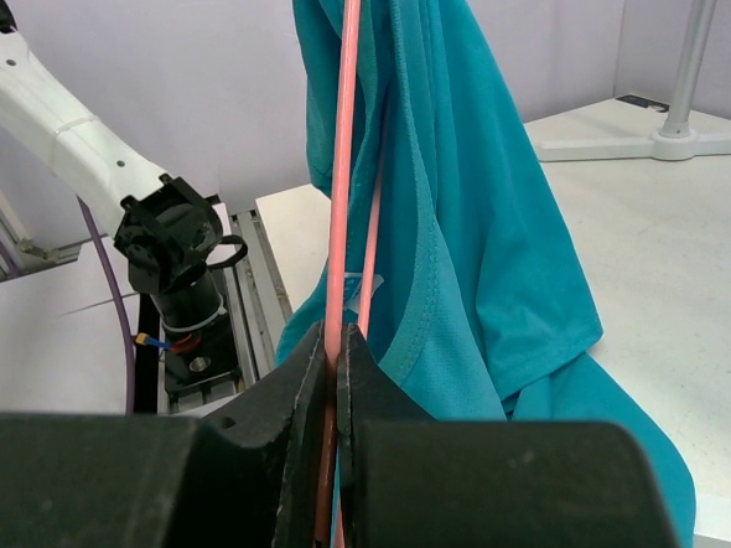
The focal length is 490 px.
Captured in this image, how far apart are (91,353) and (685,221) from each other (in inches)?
25.93

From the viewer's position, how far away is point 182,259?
16.67 inches

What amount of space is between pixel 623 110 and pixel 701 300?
1.707 feet

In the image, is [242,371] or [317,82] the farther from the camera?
[242,371]

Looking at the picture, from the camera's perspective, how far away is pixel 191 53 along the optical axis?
664 millimetres

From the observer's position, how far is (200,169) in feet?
2.44

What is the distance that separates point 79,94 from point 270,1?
0.29m

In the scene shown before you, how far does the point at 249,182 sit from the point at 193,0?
0.860 ft

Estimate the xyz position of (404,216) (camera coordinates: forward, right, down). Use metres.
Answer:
(0.179, 0.014, -0.021)

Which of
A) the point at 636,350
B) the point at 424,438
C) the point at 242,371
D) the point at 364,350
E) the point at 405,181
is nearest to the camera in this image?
the point at 424,438

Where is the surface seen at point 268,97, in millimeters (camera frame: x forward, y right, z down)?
(725, -146, -264)

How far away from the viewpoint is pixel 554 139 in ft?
2.53

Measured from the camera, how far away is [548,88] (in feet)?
2.84

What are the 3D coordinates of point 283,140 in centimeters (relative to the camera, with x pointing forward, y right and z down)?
(76.4, -13.0, -21.0)

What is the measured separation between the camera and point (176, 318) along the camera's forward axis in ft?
1.56

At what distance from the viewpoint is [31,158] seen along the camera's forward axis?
2.136 feet

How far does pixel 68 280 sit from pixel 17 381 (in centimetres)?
19.2

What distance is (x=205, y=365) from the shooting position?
1.481ft

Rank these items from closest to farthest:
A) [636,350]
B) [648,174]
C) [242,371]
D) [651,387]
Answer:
1. [651,387]
2. [636,350]
3. [242,371]
4. [648,174]

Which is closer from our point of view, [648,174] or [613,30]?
[648,174]

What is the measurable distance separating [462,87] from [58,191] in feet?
2.19

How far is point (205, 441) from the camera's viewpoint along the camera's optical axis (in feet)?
0.12
